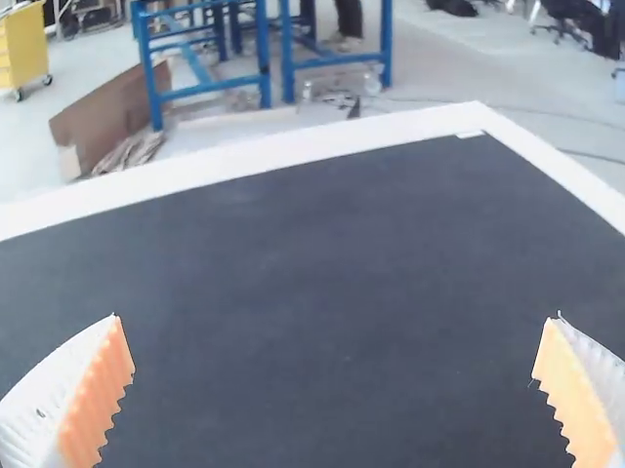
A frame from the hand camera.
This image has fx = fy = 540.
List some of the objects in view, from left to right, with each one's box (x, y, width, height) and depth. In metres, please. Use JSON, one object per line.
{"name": "brown cardboard sheet", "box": [49, 60, 123, 120], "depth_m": 2.695}
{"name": "blue metal frame", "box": [229, 0, 164, 103], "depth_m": 2.973}

